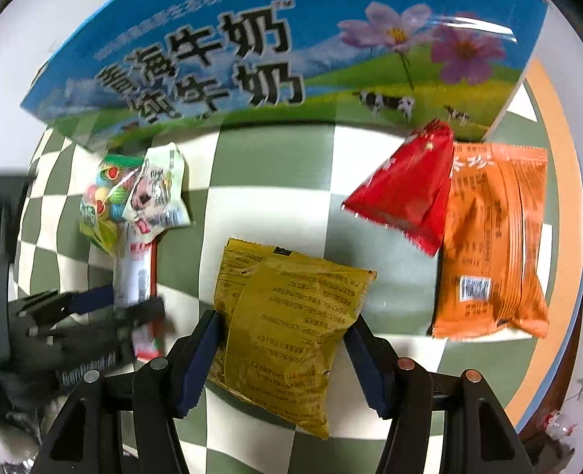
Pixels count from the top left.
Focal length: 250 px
### what depth is the spot at (280, 63) at
Answer in a sentence.
It's roughly 9.8 centimeters from the lens.

### Range to the spot at (407, 95)? Tell me briefly.
Maybe 10.3 centimeters.

### Can you tell how far the spot at (355, 303) is from the camera? Tell me briefly.
Maybe 9.0 centimeters.

### Depth reading at the spot at (178, 350)? Tell me briefly.
Roughly 8.0 centimeters.

### Depth to the spot at (98, 155), please. Tell me briefly.
Approximately 19.0 centimeters.

### What is the distance between the camera and the spot at (225, 184)? Tell me briefly.
Maybe 15.9 centimeters.

### Let me know the depth of the spot at (267, 60). Tell me briefly.
Roughly 9.6 centimeters from the viewpoint.

